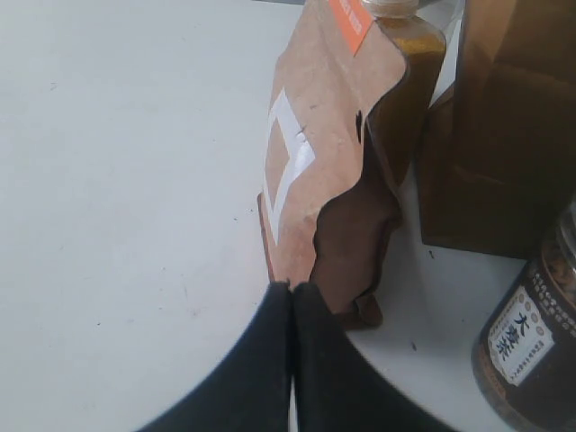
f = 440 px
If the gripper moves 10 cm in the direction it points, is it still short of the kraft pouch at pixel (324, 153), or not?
No
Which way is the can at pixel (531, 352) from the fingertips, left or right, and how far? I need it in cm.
10.9 right
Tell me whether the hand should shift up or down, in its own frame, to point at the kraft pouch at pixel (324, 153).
up
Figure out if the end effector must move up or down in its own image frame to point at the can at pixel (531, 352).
down
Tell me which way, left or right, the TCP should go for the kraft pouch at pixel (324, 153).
right
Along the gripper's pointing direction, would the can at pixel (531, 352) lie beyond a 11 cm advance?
No
